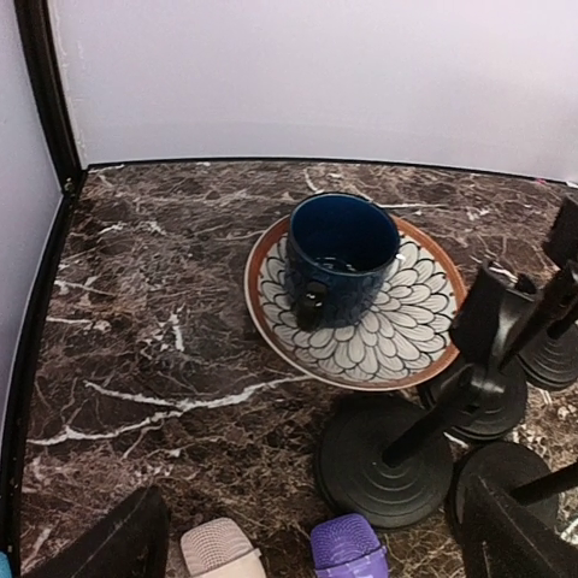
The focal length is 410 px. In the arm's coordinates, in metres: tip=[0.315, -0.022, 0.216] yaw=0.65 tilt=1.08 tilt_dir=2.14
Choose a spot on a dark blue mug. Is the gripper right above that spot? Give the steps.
Dark blue mug: at (343, 241)
Spot straight below the gripper: (271, 545)
Offset right in the picture ≈ 0.053 m
Offset up in the picture ≈ 0.246 m
Picture right, in the arm's axes = (cos(yaw), sin(yaw)) = (cos(0.65), sin(0.65)) = (0.796, 0.605)
Picture up, in the arm's axes = (-sin(yaw), cos(yaw)) = (-0.605, 0.796)
Move = offset right × picture right + offset up × picture up = 0.053 × (0.796, 0.605) + 0.246 × (-0.605, 0.796) = (-0.107, 0.228) m
Goal = tip + move = (0.315, -0.022) + (-0.107, 0.228) = (0.208, 0.206) m
Length of the move = √((-0.107)² + 0.228²) = 0.252 m
Lined up (within 0.02 m)? 0.252 ≥ 0.02, so no
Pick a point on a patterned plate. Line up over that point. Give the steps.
Patterned plate: at (400, 346)
Spot straight below the gripper: (271, 545)
Offset right in the picture ≈ 0.108 m
Offset up in the picture ≈ 0.167 m
Picture right, in the arm's axes = (cos(yaw), sin(yaw)) = (cos(0.65), sin(0.65)) = (0.796, 0.605)
Picture up, in the arm's axes = (-sin(yaw), cos(yaw)) = (-0.605, 0.796)
Move = offset right × picture right + offset up × picture up = 0.108 × (0.796, 0.605) + 0.167 × (-0.605, 0.796) = (-0.015, 0.198) m
Goal = tip + move = (0.315, -0.022) + (-0.015, 0.198) = (0.300, 0.176) m
Length of the move = √((-0.015)² + 0.198²) = 0.199 m
Lined up before moving (within 0.02 m)? 0.199 ≥ 0.02, so no
